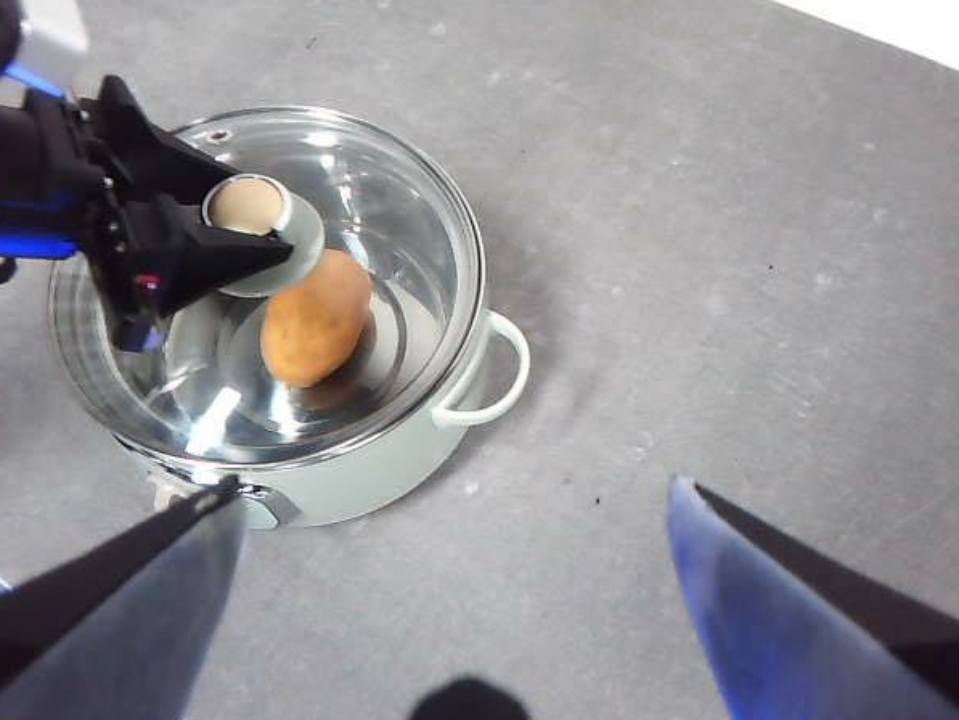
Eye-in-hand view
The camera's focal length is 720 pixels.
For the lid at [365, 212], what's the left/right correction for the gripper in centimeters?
For the lid at [365, 212]: 6.0 cm to the left.
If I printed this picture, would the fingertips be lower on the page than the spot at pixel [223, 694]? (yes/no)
No.
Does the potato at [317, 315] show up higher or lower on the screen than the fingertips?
The potato at [317, 315] is higher in the image.
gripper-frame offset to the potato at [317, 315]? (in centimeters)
The hand-frame displacement from the fingertips to the potato at [317, 315] is 8.4 cm to the left, 6.4 cm down and 29.9 cm forward.
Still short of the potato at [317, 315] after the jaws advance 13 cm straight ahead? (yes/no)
Yes.
